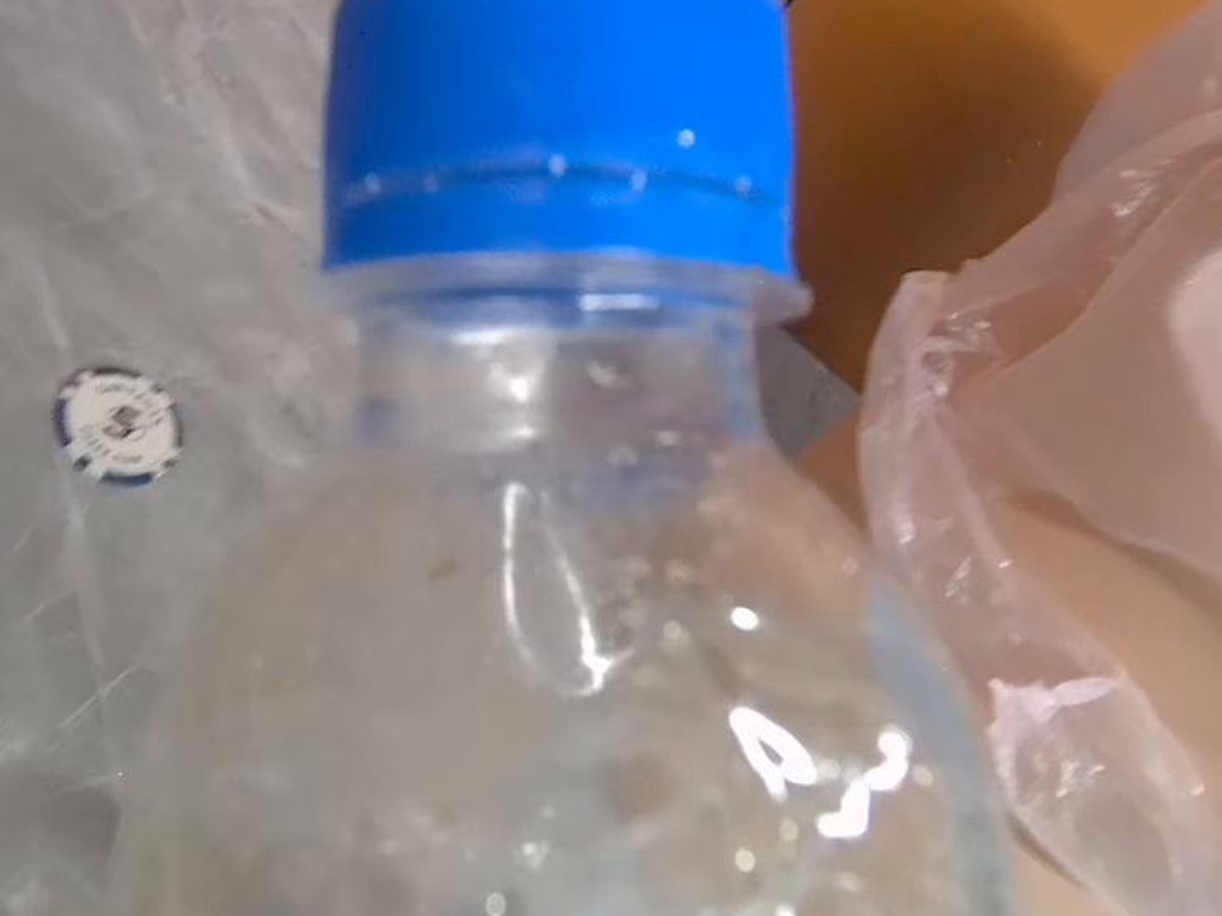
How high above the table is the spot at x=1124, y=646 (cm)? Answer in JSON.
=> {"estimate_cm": 20.4}
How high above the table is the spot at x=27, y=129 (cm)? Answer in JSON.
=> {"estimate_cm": 0.0}
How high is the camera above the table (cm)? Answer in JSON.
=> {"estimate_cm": 32.4}
